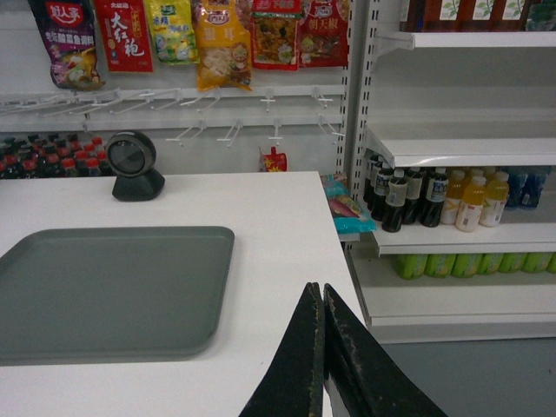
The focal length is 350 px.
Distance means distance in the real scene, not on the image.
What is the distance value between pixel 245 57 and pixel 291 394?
3.666ft

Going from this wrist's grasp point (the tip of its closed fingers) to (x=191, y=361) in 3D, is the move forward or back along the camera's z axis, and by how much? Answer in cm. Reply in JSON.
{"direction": "forward", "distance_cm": 27.5}

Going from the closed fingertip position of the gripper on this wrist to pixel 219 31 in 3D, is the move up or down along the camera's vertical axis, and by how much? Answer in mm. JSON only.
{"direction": "up", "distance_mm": 558}

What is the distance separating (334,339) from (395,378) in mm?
17

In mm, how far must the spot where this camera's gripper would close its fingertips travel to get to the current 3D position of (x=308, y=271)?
413

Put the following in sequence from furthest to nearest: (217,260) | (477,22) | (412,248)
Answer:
(412,248) → (477,22) → (217,260)

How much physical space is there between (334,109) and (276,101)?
0.203m

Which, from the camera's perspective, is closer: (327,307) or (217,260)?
(327,307)

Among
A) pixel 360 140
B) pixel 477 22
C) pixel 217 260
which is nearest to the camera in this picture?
pixel 217 260

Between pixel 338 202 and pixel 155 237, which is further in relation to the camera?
pixel 338 202

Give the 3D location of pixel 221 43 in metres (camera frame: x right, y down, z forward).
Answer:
(-0.182, -0.507, 1.024)

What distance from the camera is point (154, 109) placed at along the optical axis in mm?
1161

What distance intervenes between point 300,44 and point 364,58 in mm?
220

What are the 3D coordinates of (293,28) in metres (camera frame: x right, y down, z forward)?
(0.028, -0.559, 1.033)

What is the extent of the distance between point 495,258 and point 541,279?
21.2cm

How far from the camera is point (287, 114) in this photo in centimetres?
119.0

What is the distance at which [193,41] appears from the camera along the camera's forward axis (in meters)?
1.026

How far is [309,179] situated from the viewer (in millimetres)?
784

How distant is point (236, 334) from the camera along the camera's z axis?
0.408 meters

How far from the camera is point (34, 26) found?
1.032 meters

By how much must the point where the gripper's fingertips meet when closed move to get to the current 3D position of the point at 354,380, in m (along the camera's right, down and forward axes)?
(0.005, 0.010, -0.032)

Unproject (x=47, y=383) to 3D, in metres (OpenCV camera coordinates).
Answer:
(-0.244, 0.174, 0.358)

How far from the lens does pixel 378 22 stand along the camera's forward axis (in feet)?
3.524

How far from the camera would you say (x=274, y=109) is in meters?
1.181

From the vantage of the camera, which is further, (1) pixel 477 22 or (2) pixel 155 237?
(1) pixel 477 22

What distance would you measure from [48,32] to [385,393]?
129.8 centimetres

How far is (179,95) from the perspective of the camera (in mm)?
1132
